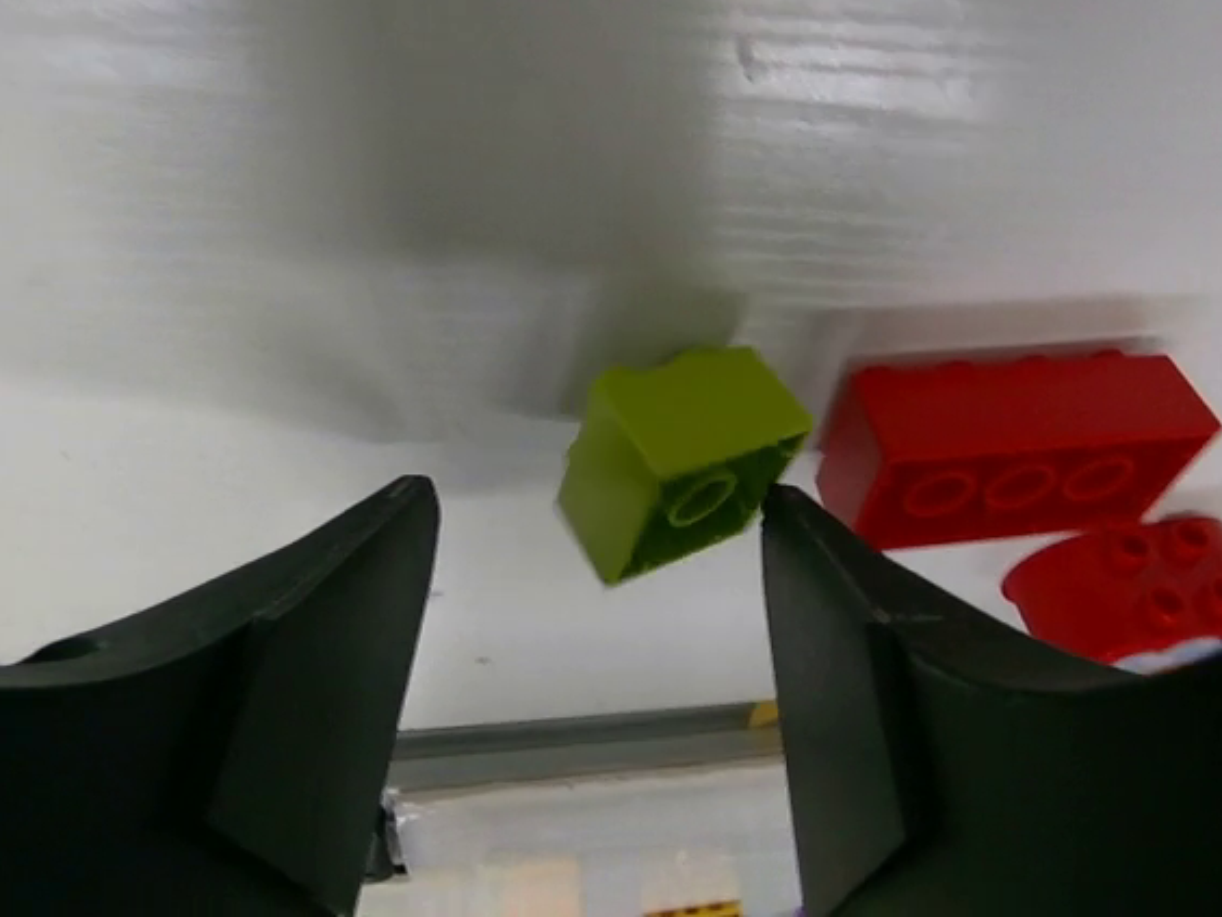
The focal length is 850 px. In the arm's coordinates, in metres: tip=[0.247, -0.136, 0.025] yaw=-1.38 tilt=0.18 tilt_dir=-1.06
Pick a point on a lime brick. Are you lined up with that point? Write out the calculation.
Lime brick: at (681, 449)
Going straight down, the gripper lands at: (587, 499)
Error right in the picture ≈ 0.014 m
Error up in the picture ≈ 0.020 m
Picture right, in the arm's axes = (cos(yaw), sin(yaw)) = (cos(-1.38), sin(-1.38)) = (0.190, -0.982)
Picture up, in the arm's axes = (-sin(yaw), cos(yaw)) = (0.982, 0.190)
Move = error right × picture right + error up × picture up = 0.014 × (0.190, -0.982) + 0.020 × (0.982, 0.190) = (0.022, -0.010) m
New position = tip + move = (0.247, -0.136) + (0.022, -0.010) = (0.269, -0.146) m
Length of the move = √(0.022² + (-0.010)²) = 0.024 m
Lined up (within 0.02 m)? 0.024 ≥ 0.02, so no
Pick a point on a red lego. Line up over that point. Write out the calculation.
Red lego: at (947, 451)
Going straight down, the gripper lands at: (587, 499)
Error right in the picture ≈ 0.060 m
Error up in the picture ≈ 0.011 m
Picture right, in the arm's axes = (cos(yaw), sin(yaw)) = (cos(-1.38), sin(-1.38)) = (0.190, -0.982)
Picture up, in the arm's axes = (-sin(yaw), cos(yaw)) = (0.982, 0.190)
Move = error right × picture right + error up × picture up = 0.060 × (0.190, -0.982) + 0.011 × (0.982, 0.190) = (0.022, -0.057) m
New position = tip + move = (0.247, -0.136) + (0.022, -0.057) = (0.269, -0.193) m
Length of the move = √(0.022² + (-0.057)²) = 0.061 m
Already lined up (within 0.02 m)? 0.061 ≥ 0.02, so no
